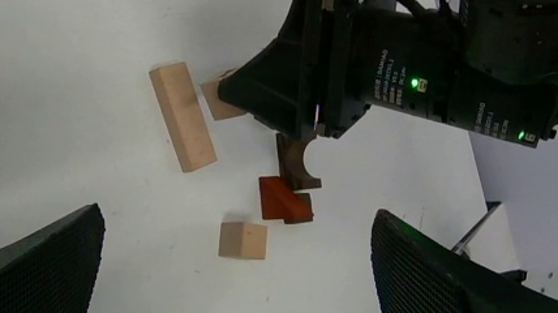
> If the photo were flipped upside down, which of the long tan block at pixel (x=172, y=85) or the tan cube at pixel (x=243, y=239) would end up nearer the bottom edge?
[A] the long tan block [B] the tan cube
A
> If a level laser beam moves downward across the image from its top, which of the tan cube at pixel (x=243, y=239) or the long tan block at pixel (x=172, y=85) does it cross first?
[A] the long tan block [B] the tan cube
A
